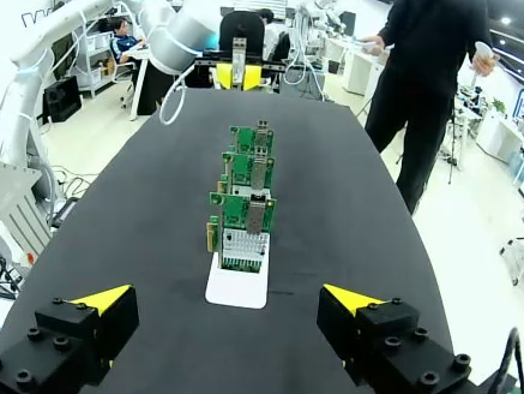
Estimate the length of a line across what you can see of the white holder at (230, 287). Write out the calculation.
Real span ≈ 8.0 cm
Edge pixels: (208, 274), (267, 277)
Span in pixels = √((267 - 208)² + (277 - 274)²) = 59 px
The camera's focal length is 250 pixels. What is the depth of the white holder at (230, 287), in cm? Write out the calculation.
Distance from the camera = focal length · real span / span in pixels = 250 · 8.0 / 59 = 33.9 cm
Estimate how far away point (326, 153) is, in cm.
59.5
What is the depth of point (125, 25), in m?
2.238
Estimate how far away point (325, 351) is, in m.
0.257
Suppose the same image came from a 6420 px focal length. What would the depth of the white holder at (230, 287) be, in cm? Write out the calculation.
Distance from the camera = focal length · real span / span in pixels = 6420 · 8.0 / 59 = 870.5 cm
